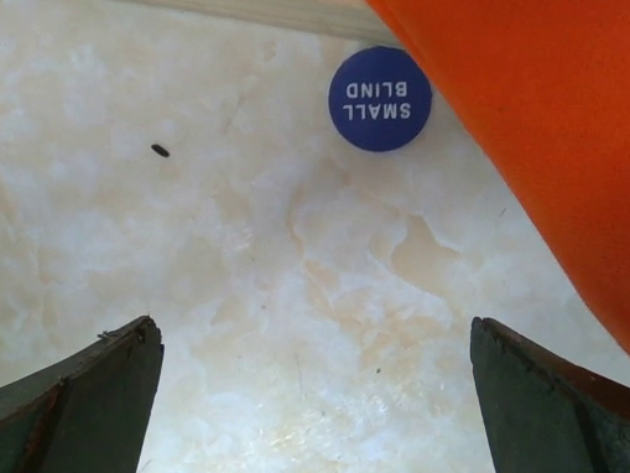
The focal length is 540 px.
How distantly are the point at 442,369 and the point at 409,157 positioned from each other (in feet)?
0.349

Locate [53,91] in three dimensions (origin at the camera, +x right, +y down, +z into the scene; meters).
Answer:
(-0.126, -0.070, 0.258)

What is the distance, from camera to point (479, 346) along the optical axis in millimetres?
137

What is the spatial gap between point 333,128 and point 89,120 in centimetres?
11.8

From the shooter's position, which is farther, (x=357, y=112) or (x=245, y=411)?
(x=245, y=411)

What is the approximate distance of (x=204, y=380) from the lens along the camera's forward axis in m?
0.273

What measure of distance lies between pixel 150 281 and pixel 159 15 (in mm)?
128

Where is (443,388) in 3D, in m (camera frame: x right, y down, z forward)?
(0.065, 0.077, 0.268)

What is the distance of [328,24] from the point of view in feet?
0.741

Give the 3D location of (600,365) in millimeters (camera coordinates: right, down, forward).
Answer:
(142, 64, 263)

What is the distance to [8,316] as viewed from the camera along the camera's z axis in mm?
273

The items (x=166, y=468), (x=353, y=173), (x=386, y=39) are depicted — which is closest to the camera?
(x=386, y=39)

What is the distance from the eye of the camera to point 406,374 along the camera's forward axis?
26.8 cm

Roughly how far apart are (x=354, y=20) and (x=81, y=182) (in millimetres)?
152

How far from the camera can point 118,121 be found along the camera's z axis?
10.19 inches

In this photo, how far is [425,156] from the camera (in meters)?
0.255

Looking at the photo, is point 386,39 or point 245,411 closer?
point 386,39

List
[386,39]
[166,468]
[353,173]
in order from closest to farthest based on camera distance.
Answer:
[386,39]
[353,173]
[166,468]

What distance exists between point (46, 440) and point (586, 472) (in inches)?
3.39

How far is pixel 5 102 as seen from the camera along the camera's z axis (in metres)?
0.260

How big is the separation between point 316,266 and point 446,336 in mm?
73

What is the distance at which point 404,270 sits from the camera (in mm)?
262

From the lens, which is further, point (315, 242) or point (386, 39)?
point (315, 242)
